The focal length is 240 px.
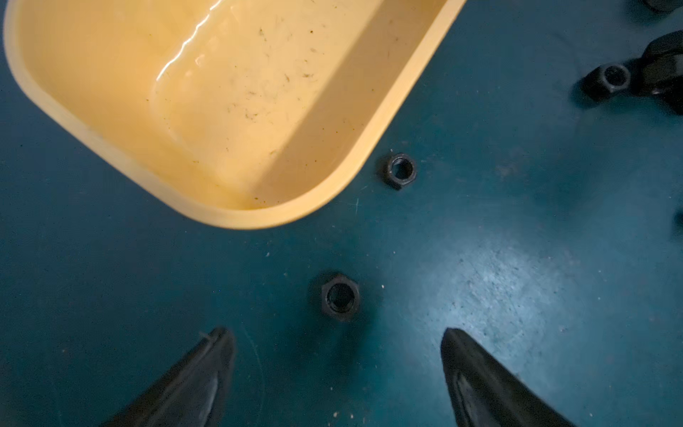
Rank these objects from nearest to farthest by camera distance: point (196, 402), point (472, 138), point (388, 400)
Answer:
point (196, 402)
point (388, 400)
point (472, 138)

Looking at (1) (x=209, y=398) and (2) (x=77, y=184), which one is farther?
(2) (x=77, y=184)

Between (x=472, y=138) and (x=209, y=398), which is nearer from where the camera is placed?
(x=209, y=398)

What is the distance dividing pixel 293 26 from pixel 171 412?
191 millimetres

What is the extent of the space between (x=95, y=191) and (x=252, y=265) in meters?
0.110

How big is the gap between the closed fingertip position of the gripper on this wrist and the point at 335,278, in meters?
0.036

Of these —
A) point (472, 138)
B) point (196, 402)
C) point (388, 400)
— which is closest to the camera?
point (196, 402)

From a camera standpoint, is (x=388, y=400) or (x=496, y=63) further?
(x=496, y=63)

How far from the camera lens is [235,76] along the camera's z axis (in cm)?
15.6

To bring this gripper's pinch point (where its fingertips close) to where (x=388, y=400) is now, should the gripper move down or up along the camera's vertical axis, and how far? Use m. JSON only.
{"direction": "down", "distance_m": 0.046}

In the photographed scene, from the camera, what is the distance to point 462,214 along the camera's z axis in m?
0.141

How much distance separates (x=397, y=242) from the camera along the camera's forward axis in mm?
140

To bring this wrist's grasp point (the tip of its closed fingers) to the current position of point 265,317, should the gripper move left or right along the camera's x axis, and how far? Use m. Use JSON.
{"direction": "left", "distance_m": 0.041}

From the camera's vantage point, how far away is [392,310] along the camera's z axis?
13.4 centimetres

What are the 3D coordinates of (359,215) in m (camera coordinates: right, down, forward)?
(0.013, 0.004, 0.143)

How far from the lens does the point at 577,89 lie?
0.494ft

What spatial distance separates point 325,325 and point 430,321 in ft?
0.193

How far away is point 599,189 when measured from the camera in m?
0.141

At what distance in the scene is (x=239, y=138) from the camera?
0.492ft

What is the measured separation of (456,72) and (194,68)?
0.564 ft

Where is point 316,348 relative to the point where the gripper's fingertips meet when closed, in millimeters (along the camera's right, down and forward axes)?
(-12, 23, 37)

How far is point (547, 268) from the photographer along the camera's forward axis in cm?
13.5

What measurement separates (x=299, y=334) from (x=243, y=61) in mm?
164

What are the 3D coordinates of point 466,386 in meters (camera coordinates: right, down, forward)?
(0.044, 0.058, 0.082)

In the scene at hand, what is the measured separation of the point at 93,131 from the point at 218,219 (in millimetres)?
62

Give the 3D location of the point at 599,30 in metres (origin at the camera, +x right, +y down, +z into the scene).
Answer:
(0.172, -0.109, 0.156)

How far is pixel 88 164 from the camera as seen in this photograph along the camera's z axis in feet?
0.500
